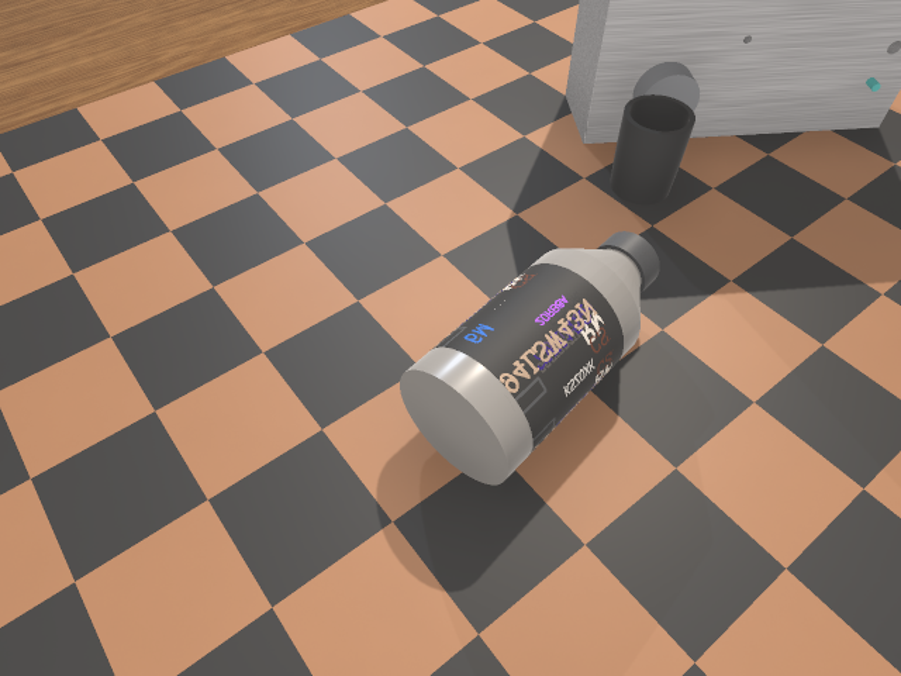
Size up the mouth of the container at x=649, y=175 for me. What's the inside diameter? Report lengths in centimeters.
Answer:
3.3
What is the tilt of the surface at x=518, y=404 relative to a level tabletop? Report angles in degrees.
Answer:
44
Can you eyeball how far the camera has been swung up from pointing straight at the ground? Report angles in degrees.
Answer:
39
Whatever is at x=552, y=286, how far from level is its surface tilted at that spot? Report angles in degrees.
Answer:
7
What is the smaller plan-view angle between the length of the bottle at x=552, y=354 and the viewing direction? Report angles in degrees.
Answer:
42
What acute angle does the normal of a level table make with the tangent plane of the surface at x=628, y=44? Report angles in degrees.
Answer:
0
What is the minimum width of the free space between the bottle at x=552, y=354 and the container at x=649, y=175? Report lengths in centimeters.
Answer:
7.1
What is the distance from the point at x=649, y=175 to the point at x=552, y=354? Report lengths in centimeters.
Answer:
17.1
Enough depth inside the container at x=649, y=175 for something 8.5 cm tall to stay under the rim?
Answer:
no
